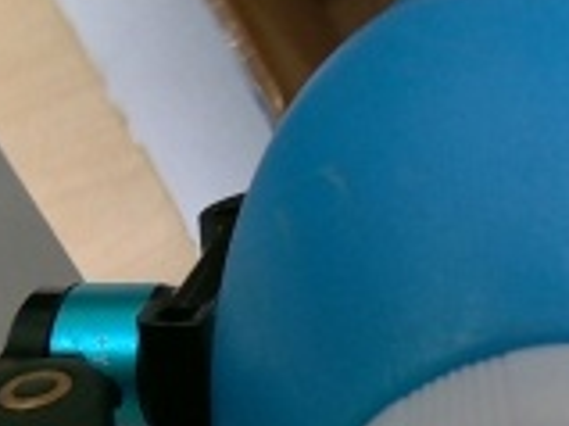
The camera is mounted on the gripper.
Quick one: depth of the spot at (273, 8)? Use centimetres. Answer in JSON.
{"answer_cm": 29.3}
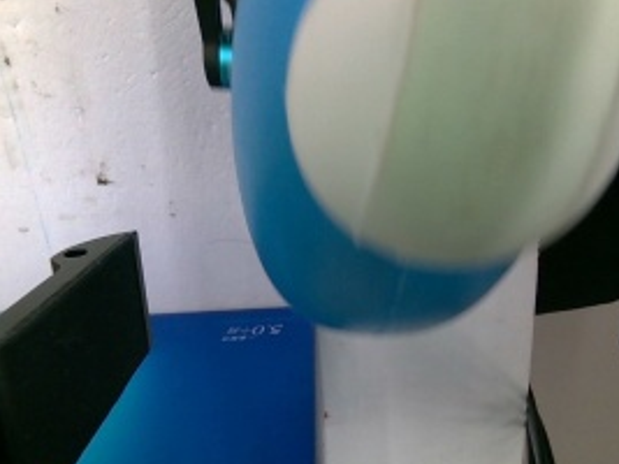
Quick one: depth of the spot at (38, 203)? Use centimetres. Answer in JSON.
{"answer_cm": 29.8}
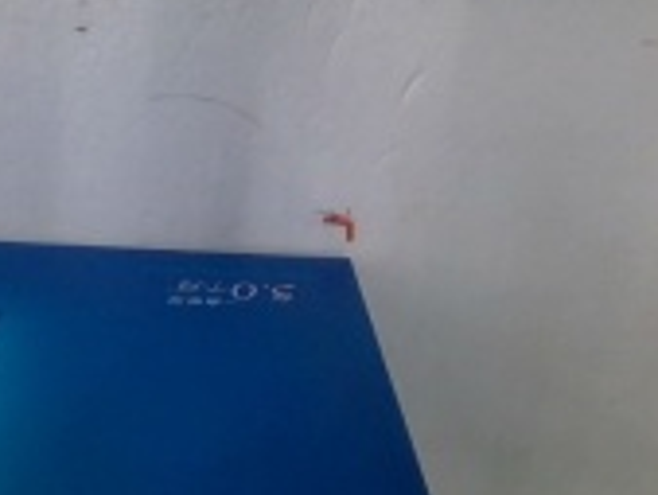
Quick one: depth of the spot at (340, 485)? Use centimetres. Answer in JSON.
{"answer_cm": 15.4}
